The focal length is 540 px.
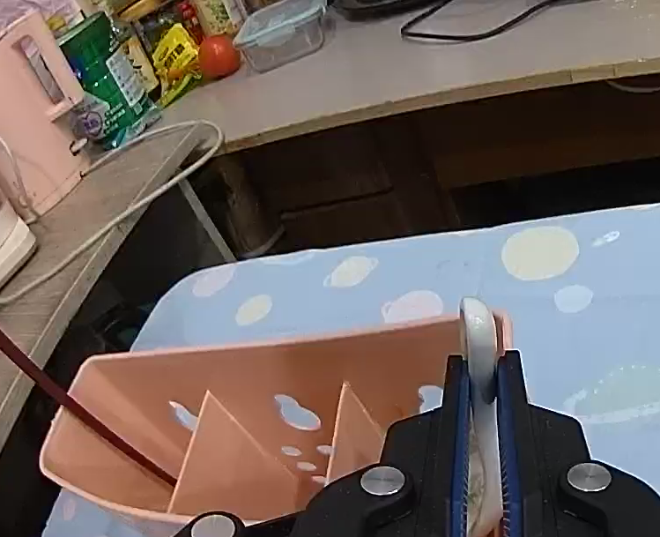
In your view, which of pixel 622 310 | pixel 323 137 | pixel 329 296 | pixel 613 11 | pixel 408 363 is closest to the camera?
pixel 408 363

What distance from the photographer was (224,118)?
2.363 ft

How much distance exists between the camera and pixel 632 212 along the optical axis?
0.34 m

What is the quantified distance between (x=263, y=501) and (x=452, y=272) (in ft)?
0.72

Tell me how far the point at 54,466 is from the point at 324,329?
9.21 inches

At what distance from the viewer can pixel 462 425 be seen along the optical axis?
9.3 centimetres

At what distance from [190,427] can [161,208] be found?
0.52 m

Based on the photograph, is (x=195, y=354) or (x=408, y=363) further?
(x=195, y=354)

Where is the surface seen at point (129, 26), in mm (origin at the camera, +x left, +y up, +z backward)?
(396, 426, -896)

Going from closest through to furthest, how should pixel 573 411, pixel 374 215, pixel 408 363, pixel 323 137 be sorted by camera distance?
pixel 408 363 → pixel 573 411 → pixel 323 137 → pixel 374 215

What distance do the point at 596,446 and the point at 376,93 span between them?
449 mm

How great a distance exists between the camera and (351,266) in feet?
1.43

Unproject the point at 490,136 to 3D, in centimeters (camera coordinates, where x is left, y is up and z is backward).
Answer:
(-19.5, 16.4, -64.2)

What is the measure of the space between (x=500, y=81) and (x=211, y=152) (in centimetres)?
33.1

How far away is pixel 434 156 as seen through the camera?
697 mm

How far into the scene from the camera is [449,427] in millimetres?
93

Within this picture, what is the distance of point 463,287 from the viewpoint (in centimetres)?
36.3

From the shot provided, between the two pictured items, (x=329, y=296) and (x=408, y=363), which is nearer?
(x=408, y=363)

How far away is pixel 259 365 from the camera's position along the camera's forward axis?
0.635ft

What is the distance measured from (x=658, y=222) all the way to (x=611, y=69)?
0.21m

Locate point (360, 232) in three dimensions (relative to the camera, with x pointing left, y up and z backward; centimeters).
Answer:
(-4.8, 5.7, -86.3)

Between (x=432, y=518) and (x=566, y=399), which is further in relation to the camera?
(x=566, y=399)

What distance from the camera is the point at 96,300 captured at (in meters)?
0.68
